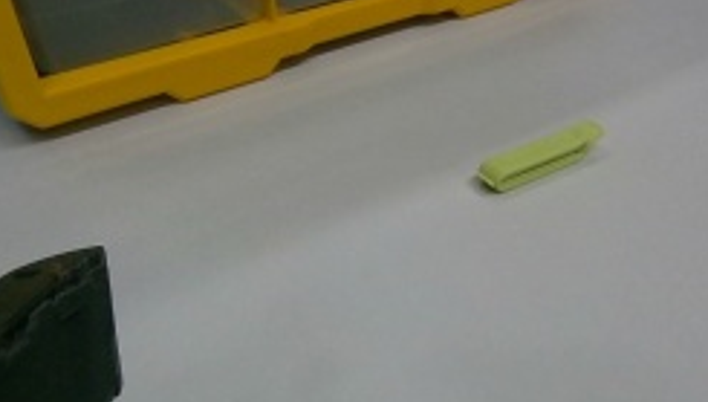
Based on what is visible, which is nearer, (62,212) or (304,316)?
(304,316)

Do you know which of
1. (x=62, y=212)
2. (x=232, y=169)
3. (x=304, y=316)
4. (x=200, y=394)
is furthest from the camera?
(x=232, y=169)

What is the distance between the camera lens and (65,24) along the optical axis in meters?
0.29

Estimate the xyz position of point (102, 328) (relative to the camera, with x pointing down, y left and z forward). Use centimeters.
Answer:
(1.8, 3.5, 8.6)

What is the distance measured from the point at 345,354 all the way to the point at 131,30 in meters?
0.20

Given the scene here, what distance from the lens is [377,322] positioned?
0.697 ft

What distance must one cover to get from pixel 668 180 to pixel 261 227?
18.1 cm

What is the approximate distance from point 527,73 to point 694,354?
19.7 centimetres

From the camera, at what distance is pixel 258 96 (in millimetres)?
331

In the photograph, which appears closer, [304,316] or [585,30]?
[304,316]

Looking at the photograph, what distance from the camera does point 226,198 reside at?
0.869 feet

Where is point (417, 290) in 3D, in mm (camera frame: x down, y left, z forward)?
(32, -23, 224)

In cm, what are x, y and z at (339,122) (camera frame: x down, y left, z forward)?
(-3.8, 0.7, 31.2)

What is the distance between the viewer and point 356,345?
0.20m

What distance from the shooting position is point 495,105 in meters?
0.33

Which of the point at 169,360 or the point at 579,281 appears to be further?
the point at 579,281

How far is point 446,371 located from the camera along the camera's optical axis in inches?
7.72

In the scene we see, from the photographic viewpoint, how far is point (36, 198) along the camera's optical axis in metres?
0.26

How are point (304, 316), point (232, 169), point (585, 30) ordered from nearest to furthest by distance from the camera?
point (304, 316) < point (232, 169) < point (585, 30)

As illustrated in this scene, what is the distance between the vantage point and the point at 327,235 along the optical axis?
247mm

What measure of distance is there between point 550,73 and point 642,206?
0.12m

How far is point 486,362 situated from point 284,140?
149mm

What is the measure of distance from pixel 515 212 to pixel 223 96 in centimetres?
16.2
